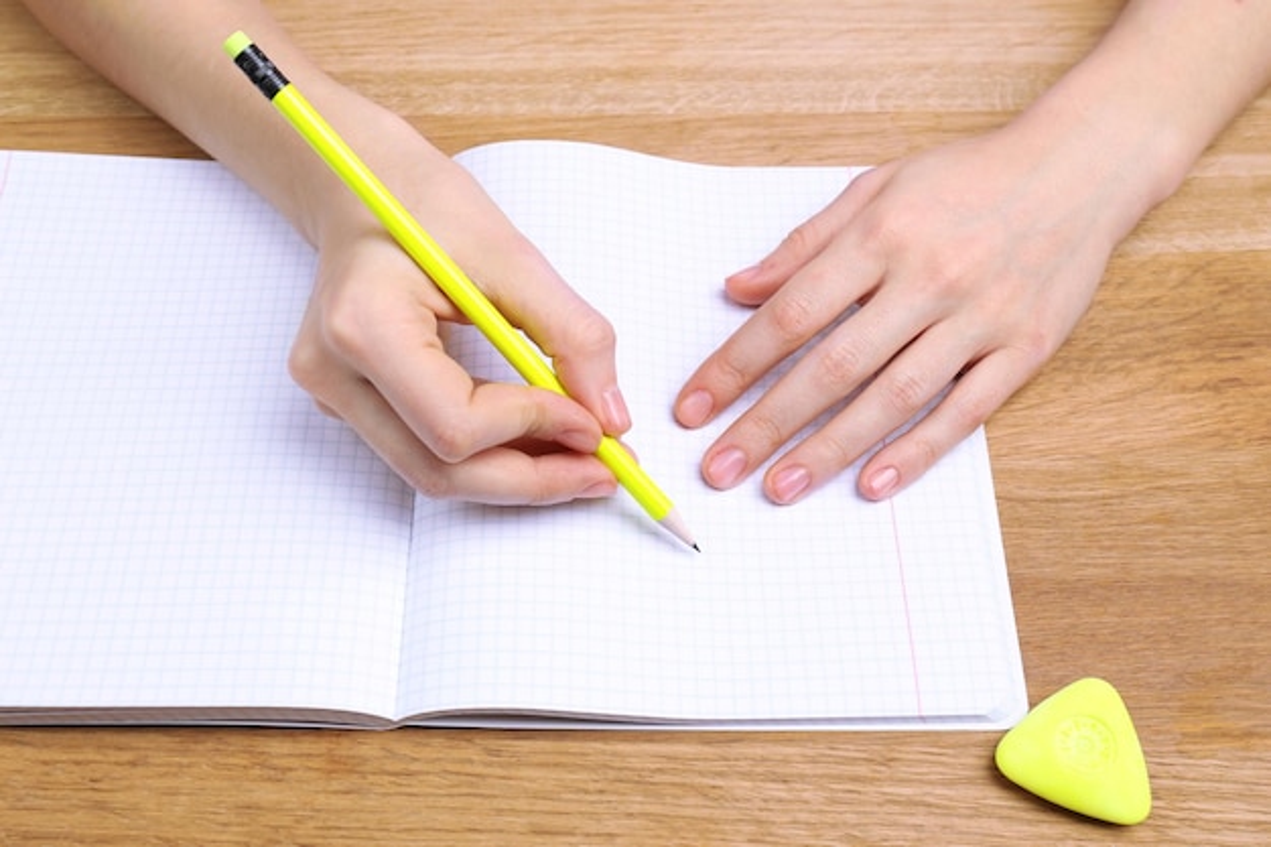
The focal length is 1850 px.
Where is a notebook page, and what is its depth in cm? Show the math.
Position in the image: (756, 563)
Opposite edges: (470, 155), (841, 722)
Size in pixels = √((841 − 470)² + (722 − 155)²) = 678 px
Physical size ≈ 18.4 cm
Distance from the camera = focal length × physical size / size in pixels = 1850 × 18.4 / 678 = 50.2 cm
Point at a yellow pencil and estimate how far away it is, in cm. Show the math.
Position in the image: (437, 265)
Opposite edges: (230, 37), (693, 545)
Size in pixels = √((693 − 230)² + (545 − 37)²) = 687 px
Physical size ≈ 18.2 cm
Distance from the camera = focal length × physical size / size in pixels = 1850 × 18.2 / 687 = 49.0 cm
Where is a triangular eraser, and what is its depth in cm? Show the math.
Position in the image: (1081, 754)
Opposite edges: (1024, 718), (1150, 801)
Size in pixels = √((1150 − 1024)² + (801 − 718)²) = 151 px
Physical size ≈ 3.9 cm
Distance from the camera = focal length × physical size / size in pixels = 1850 × 3.9 / 151 = 47.8 cm
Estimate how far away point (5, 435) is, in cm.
52.7
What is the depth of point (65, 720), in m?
0.487
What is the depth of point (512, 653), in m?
0.487
